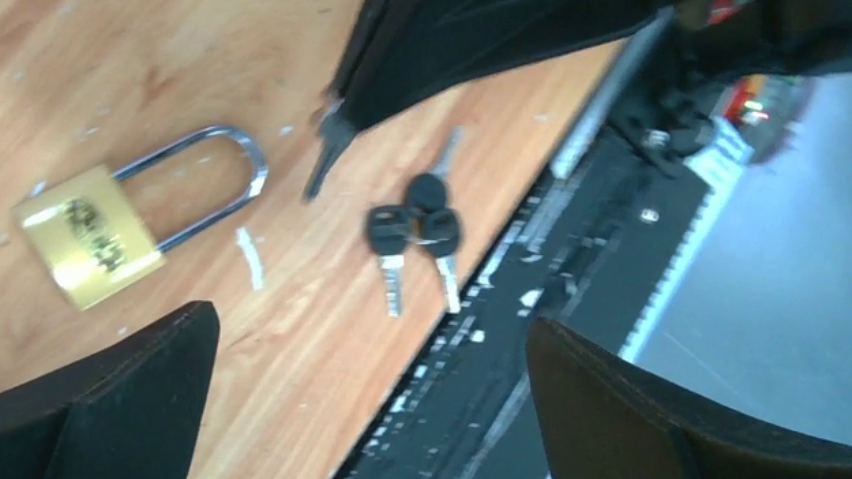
I'm trying to figure out the layout here. Is the padlock on the left or the right of the key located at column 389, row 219 in the photo? Answer: left
If we drive the gripper forward 2.8 inches, do the fingertips go past the point where they'd be even with the key? Answer: nope
